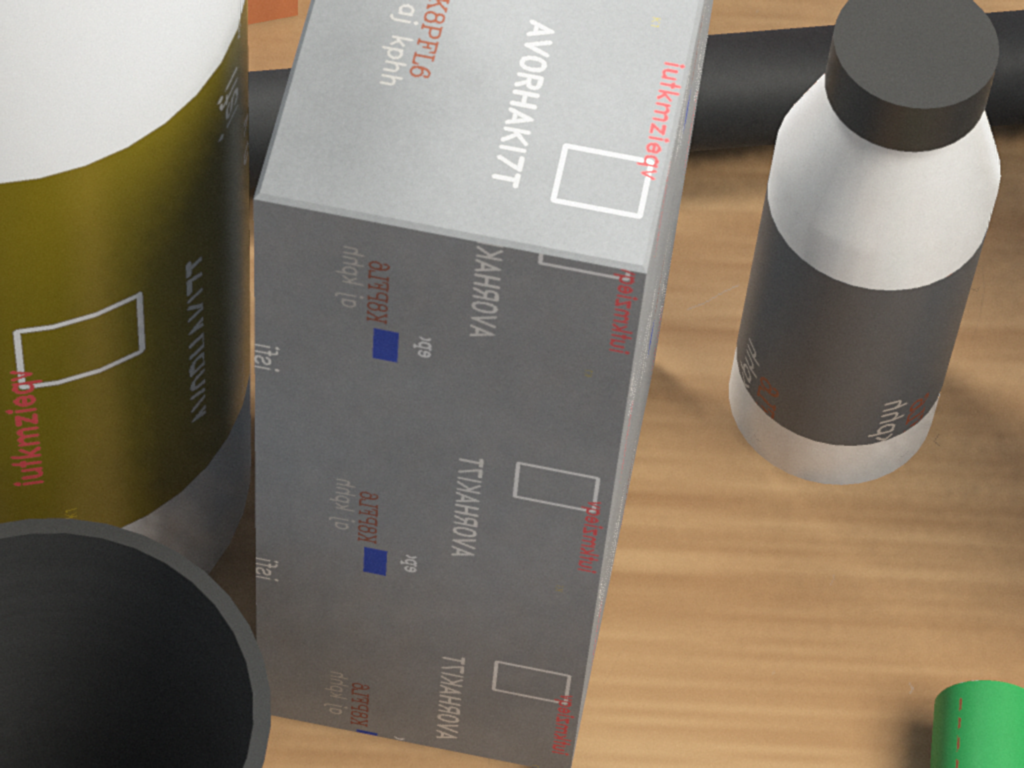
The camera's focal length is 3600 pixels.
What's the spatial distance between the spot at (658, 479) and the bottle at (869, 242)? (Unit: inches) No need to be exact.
4 inches
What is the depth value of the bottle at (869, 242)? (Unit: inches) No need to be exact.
26 inches
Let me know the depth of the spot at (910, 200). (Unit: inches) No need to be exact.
26 inches
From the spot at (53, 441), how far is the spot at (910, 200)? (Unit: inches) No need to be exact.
6 inches
